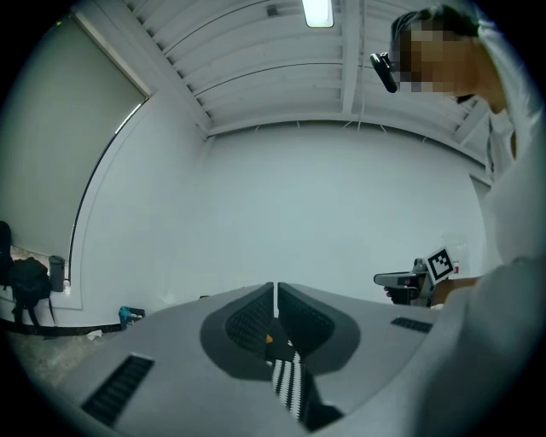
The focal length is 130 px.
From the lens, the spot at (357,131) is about 122 cm away.
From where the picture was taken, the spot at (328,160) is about 119 cm away.
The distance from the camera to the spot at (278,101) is 129 cm.
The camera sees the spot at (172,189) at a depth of 131 cm.
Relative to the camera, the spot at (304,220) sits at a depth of 107 cm.
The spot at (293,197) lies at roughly 116 cm from the camera.
